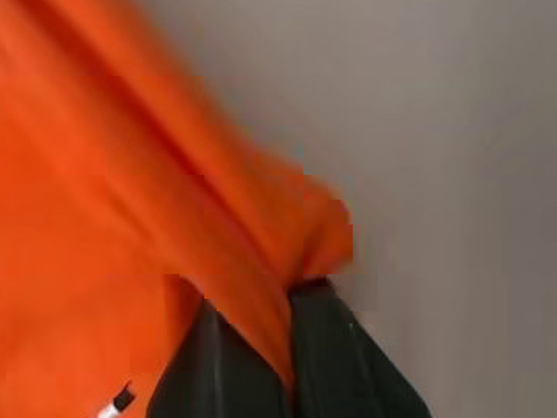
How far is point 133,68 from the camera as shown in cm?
8.5

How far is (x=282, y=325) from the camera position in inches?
2.88

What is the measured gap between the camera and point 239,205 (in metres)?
0.081

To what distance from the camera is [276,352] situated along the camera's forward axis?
0.231 ft

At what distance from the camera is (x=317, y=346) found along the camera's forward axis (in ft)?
0.232

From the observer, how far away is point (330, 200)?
9.2 centimetres

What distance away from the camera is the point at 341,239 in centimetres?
9.2

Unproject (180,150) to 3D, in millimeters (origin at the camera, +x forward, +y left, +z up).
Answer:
(83, 14, 8)

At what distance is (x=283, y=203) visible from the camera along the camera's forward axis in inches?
3.30

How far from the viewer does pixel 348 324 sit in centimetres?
7.4
